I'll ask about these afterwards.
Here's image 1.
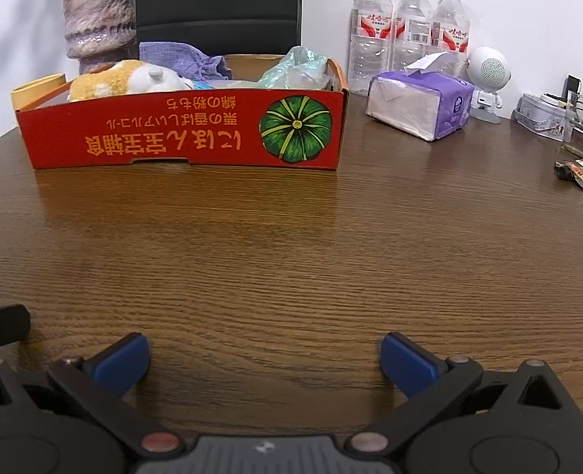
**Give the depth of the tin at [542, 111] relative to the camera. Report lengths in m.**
0.516

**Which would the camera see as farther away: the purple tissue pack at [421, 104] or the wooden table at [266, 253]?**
purple tissue pack

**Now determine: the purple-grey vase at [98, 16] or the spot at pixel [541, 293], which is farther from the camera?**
purple-grey vase at [98, 16]

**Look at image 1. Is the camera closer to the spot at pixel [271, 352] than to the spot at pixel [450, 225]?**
Yes

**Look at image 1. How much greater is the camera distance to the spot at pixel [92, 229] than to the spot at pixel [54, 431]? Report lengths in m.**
0.178

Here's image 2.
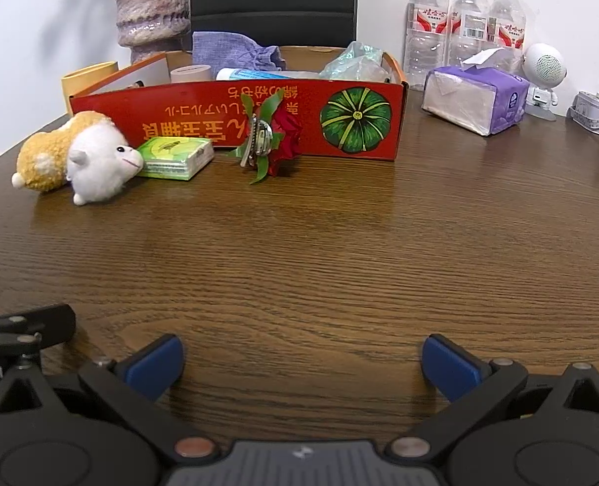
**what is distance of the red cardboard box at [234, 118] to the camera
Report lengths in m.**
0.307

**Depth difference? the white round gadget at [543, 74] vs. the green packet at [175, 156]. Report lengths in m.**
0.193

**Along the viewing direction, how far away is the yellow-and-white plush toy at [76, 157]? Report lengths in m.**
0.232

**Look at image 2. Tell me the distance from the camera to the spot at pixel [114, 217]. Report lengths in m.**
0.248

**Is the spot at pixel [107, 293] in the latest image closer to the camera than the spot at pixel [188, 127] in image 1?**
Yes

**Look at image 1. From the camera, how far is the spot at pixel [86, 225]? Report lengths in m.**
0.230

